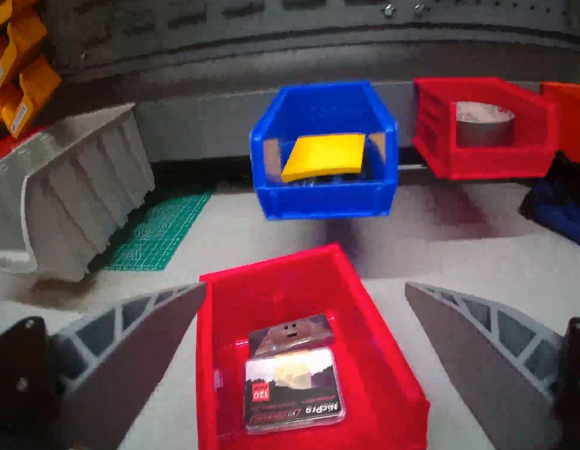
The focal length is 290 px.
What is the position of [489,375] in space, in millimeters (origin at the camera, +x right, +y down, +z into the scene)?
(48, 38, 63)

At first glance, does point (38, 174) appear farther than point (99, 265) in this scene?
No

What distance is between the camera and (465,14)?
28.3cm

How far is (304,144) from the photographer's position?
30.8 centimetres

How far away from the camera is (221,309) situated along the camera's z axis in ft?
0.708

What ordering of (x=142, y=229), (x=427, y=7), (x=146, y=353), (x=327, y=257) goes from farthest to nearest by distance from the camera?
(x=142, y=229)
(x=427, y=7)
(x=327, y=257)
(x=146, y=353)

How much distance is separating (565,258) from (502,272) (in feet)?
0.284

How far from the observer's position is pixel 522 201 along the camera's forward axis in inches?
12.87

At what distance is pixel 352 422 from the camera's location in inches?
7.07

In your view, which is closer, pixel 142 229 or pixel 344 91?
pixel 344 91

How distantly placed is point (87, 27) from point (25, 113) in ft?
0.480

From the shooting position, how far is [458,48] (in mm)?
314

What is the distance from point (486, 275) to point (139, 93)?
498 mm

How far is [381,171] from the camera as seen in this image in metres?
0.215

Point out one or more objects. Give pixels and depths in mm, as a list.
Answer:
- crimson red tool box (301, 369): 200 mm

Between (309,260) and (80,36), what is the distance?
44.7 cm

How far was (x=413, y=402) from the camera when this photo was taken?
0.125 metres

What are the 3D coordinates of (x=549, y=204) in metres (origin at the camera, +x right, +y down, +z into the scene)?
(0.319, -0.022, 0.304)
